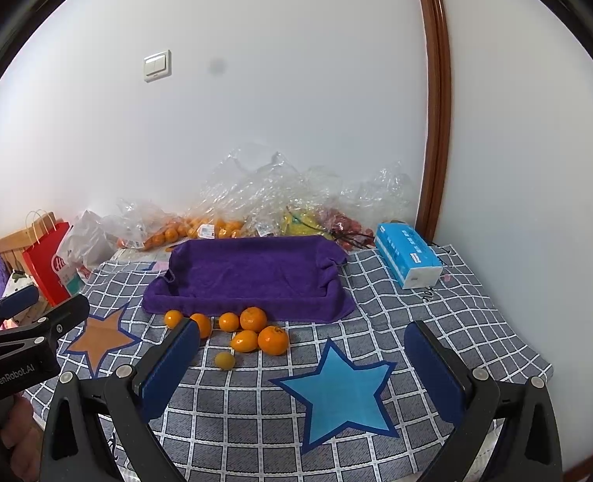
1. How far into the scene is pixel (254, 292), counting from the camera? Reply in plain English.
Maybe 0.435 m.
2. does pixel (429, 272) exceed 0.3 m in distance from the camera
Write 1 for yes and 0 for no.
1
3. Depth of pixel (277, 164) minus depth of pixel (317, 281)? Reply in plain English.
I'd say 0.178 m.
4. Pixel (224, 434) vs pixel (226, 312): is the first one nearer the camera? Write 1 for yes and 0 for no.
1
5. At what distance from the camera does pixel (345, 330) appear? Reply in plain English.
Depth: 0.343 m.
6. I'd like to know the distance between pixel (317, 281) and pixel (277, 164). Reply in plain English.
~0.350 m
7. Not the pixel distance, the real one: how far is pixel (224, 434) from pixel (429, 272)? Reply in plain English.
Best guess: 0.430 m.
